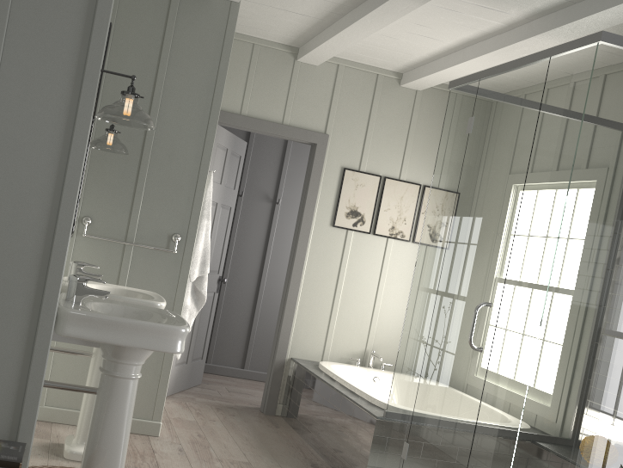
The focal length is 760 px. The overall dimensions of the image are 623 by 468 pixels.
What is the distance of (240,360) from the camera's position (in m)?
7.09

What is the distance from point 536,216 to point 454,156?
888 millimetres

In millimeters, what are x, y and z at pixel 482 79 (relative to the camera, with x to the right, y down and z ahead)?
(858, -780, 4020)

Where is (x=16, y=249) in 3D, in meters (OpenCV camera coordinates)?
(-1.05, 0.05, 2.62)

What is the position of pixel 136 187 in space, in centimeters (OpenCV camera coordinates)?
(-105, -28, 446)

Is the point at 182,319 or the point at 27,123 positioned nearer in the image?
the point at 27,123

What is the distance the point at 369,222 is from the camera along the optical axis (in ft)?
19.7

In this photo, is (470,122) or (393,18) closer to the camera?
(470,122)

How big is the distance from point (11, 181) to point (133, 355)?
90cm

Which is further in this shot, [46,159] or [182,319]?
[182,319]

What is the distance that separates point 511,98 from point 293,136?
7.65 feet

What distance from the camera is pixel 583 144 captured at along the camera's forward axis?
3.19m

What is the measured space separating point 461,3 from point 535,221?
1569 millimetres

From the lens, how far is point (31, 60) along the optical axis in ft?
8.57

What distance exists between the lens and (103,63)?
289cm

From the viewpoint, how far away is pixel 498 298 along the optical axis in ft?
11.4

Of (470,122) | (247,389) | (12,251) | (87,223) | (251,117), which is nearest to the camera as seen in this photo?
(12,251)

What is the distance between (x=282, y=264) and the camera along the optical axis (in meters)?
7.18

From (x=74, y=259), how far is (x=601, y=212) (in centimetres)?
281

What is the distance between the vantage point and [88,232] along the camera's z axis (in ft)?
14.4

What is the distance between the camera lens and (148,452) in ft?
13.7

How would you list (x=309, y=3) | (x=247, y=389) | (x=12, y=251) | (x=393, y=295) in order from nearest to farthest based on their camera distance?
(x=12, y=251) → (x=309, y=3) → (x=393, y=295) → (x=247, y=389)

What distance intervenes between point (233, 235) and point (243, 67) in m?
1.84
